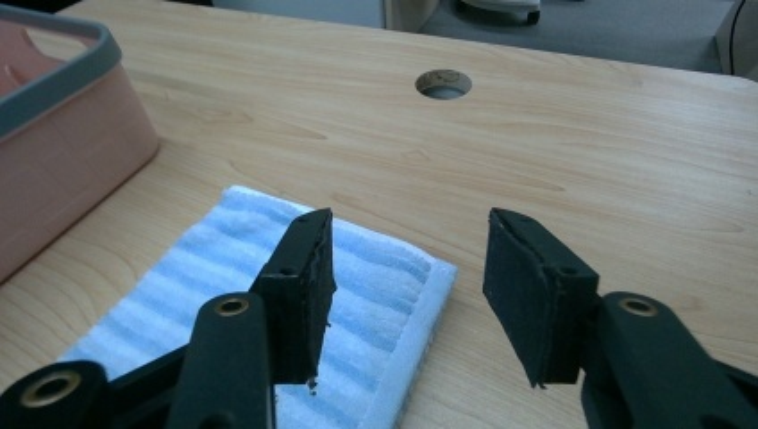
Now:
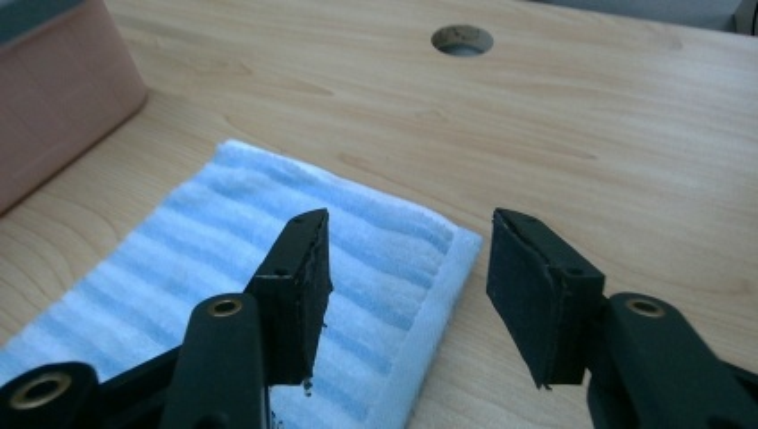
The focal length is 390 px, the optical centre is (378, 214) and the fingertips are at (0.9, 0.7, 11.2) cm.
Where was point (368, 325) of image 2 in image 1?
[358, 348]
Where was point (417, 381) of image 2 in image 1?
[400, 396]
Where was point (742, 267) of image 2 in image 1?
[693, 285]
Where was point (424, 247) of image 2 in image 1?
[405, 278]
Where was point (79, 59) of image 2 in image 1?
[102, 119]
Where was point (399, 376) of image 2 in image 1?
[384, 392]
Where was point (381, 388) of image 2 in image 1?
[369, 404]
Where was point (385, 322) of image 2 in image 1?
[372, 345]
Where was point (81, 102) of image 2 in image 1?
[102, 156]
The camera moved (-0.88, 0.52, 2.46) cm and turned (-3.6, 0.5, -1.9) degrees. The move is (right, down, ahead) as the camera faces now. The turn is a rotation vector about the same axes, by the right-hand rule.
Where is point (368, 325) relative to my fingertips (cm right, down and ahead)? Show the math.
Same point in image 1: (358, 348)
Lens distortion: small
With the camera's turn undone = (358, 348) rotated by (3.6, -0.5, 1.9) degrees = (351, 320)
Parallax in x = 351 − 368 = -17 px
Pixels from centre = 351 − 378 = -27 px
Depth = (focal length × move right − pixels from centre × move ahead) / parallax = (390 × (-0.88) − (-27) × 2.46) / (-17) = (-343.2 − (-66.42)) / (-17) = -276.78 / (-17) = 16.3 cm
Right of the camera = (x − centre x) × depth / focal length = (368 − 378) × 16.3 / 390 = -0.4 cm
Down from the camera = (y − centre y) × depth / focal length = (325 − 214) × 16.3 / 390 = 4.6 cm
Offset = (right, down, depth) − fingertips = (-0.4, 4.6, 16.3) − (0.9, 0.7, 11.2) = (-1.3, 3.9, 5.1) cm
Would the fingertips close on that exact spot? no
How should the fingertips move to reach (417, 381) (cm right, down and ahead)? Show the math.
Same point in image 1: (400, 396)
Lens distortion: small
With the camera's turn undone = (400, 396) rotated by (3.6, -0.5, 1.9) degrees = (391, 367)
Parallax in x = 391 − 417 = -26 px
Pixels from centre = 391 − 378 = 13 px
Depth = (focal length × move right − pixels from centre × move ahead) / parallax = (390 × (-0.88) − 13 × 2.46) / (-26) = (-343.2 − 31.98) / (-26) = -375.18 / (-26) = 14.4 cm
Right of the camera = (x − centre x) × depth / focal length = (417 − 378) × 14.4 / 390 = 1.4 cm
Down from the camera = (y − centre y) × depth / focal length = (381 − 214) × 14.4 / 390 = 6.2 cm
Offset = (right, down, depth) − fingertips = (1.4, 6.2, 14.4) − (0.9, 0.7, 11.2) = (0.5, 5.5, 3.2) cm
Would the fingertips close on that exact spot? no
